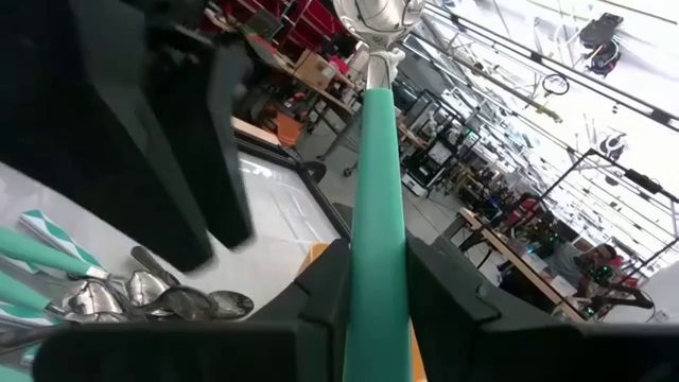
Q: Depth to the teal-handled spoon located at (x=379, y=159), please.
A: 0.3 feet.
Q: Camera distance of pixel (x=160, y=281)?
A: 1.1 feet.
Q: Which is further off, pixel (x=637, y=279) or pixel (x=213, y=172)?
A: Pixel (x=637, y=279).
Q: how far away is pixel (x=283, y=157) from the camera in this shot
A: 2.7 feet.
Q: What distance separates pixel (x=457, y=114) from the camera?
A: 16.2 feet.
